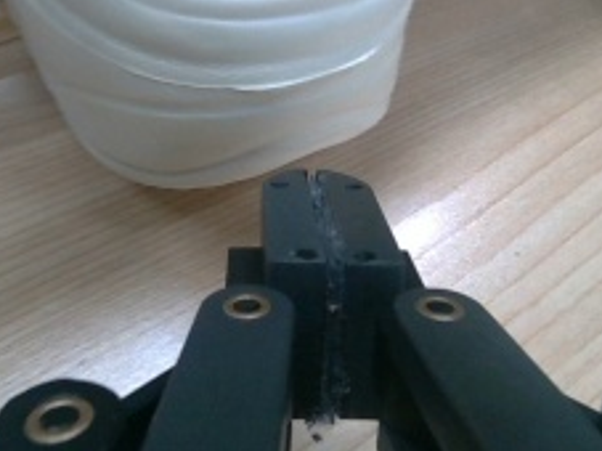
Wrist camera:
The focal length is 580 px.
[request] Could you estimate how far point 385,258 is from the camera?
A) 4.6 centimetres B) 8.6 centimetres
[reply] B
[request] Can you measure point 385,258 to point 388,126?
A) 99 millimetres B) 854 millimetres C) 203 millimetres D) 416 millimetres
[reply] A
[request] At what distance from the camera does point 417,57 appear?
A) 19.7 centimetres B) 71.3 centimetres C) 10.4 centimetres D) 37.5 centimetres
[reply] A
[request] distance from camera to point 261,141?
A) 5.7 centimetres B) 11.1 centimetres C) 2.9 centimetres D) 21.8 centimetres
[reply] B
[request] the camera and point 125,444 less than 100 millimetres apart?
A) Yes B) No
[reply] A
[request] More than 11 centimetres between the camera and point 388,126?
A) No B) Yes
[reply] B
